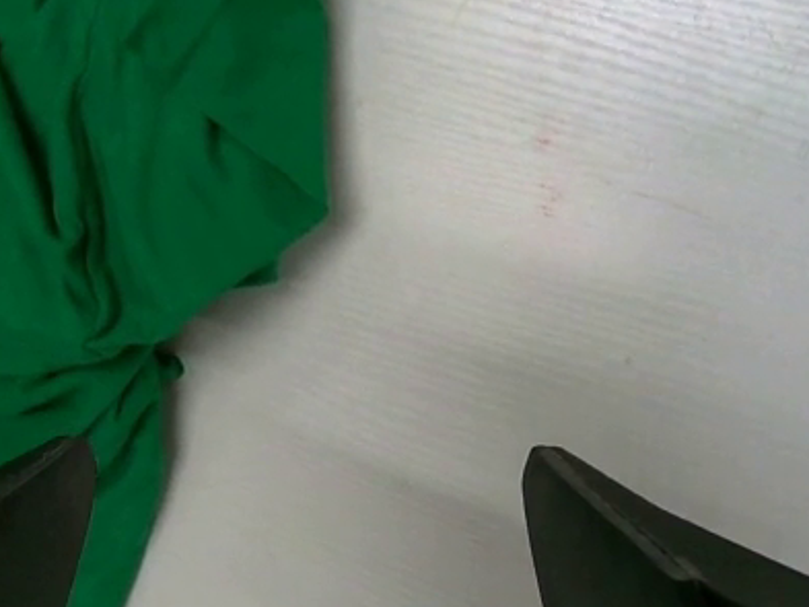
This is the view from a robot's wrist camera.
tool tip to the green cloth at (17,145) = 0.21 metres.
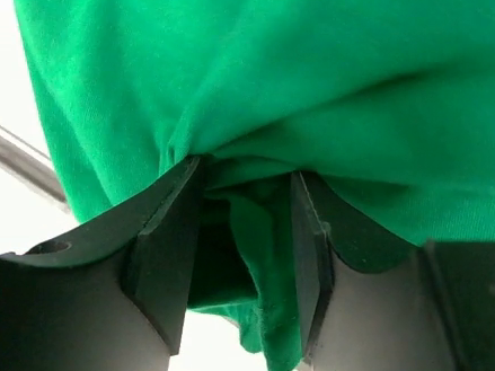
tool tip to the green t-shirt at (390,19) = 0.07 metres.
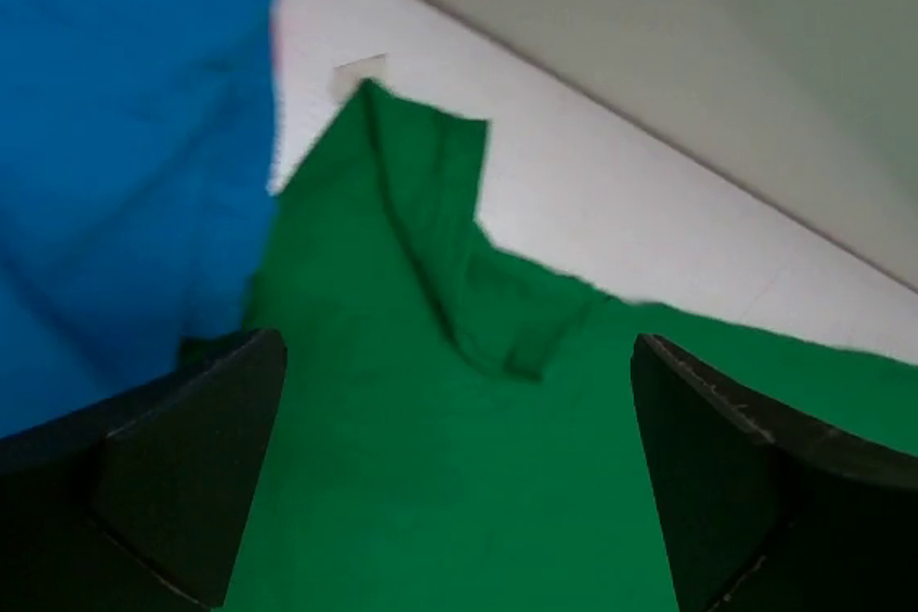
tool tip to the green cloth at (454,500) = 0.22 metres.
